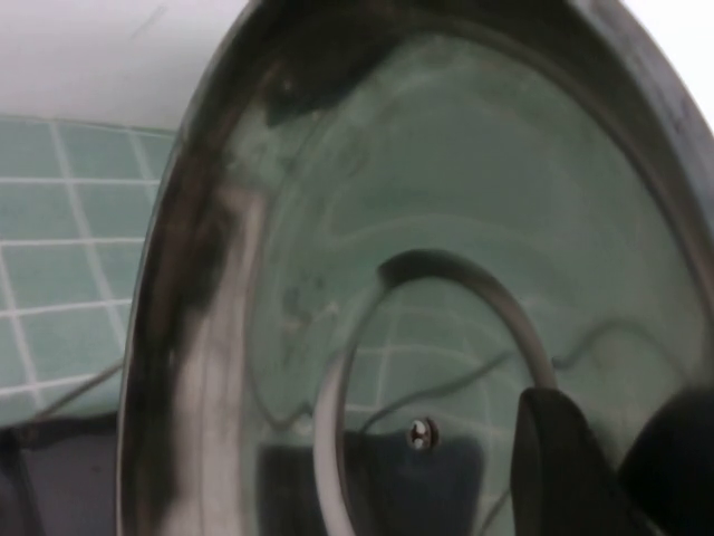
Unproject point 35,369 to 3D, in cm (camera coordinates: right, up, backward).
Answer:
(-16.4, -4.8, -35.1)

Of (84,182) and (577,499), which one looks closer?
(577,499)

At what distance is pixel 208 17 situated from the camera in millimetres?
405

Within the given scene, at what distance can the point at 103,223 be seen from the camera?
42.5 centimetres

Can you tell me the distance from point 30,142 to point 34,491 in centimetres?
22.2

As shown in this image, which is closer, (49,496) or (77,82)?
(49,496)

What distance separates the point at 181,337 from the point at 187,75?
0.880 feet

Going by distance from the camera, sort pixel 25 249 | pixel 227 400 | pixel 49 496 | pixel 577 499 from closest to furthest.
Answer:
pixel 577 499, pixel 227 400, pixel 49 496, pixel 25 249

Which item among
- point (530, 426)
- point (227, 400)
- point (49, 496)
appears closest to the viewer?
point (530, 426)

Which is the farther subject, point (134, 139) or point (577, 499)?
point (134, 139)

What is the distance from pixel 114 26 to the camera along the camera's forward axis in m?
0.39

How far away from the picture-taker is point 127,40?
405 mm

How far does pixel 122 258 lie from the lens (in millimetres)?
419

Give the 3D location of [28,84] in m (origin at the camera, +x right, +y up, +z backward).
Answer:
(-0.197, 0.117, -0.413)

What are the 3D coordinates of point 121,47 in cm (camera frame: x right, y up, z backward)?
(-13.9, 13.8, -40.9)

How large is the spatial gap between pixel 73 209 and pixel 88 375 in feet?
0.37

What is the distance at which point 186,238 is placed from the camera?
0.740 ft

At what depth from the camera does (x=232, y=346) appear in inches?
9.17

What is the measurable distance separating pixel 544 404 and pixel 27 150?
407 millimetres

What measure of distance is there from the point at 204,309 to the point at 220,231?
29 mm

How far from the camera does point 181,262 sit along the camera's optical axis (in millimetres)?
228

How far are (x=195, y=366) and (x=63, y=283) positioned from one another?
0.19 metres

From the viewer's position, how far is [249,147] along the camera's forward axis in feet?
0.67
